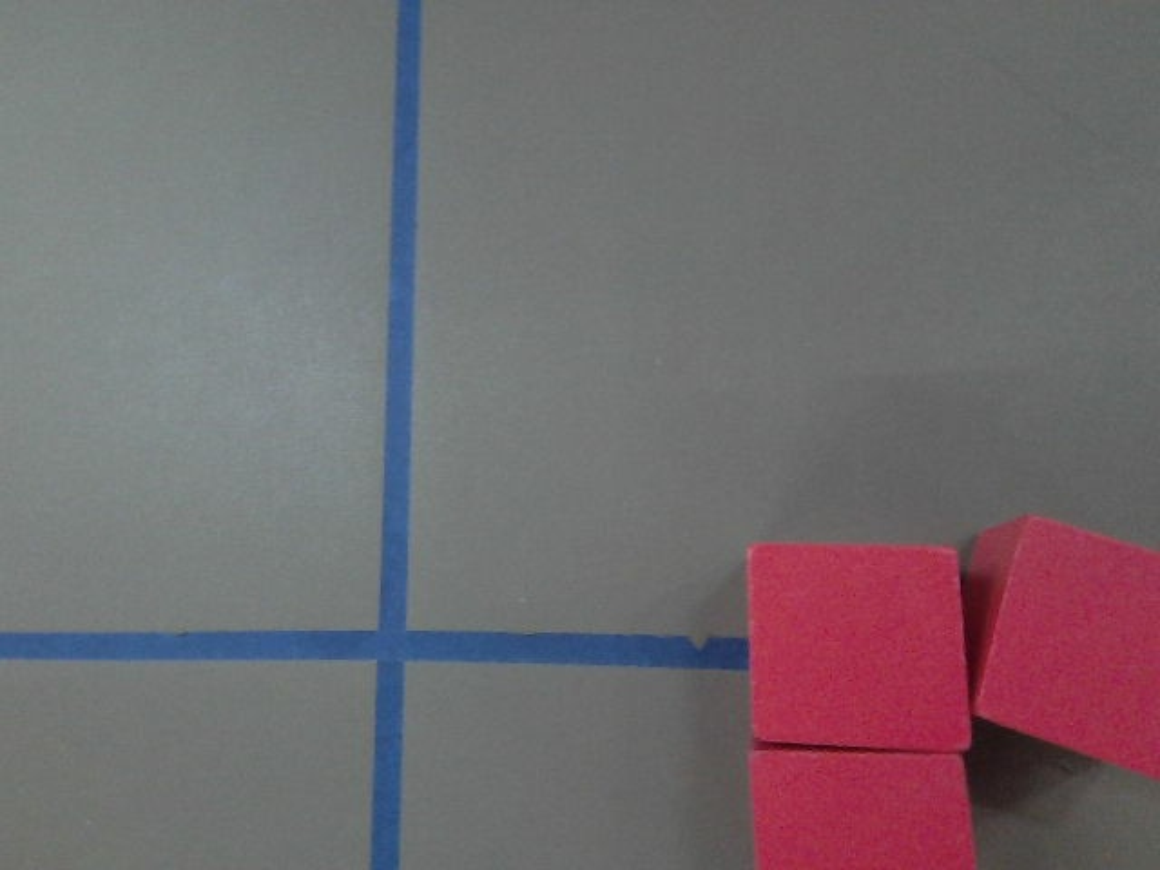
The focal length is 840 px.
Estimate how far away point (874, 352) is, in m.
0.27
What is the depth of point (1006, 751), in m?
0.24
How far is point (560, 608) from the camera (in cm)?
27.4
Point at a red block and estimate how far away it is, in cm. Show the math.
Position in the image: (1061, 597)
Opposite edges: (1063, 524), (1063, 744)
Size in the image = 744 - 524 = 220 px
Physical size: about 5.2 cm
Distance from the camera = focal length * physical size / size in the image = 840 * 5.2 / 220 = 19.9 cm
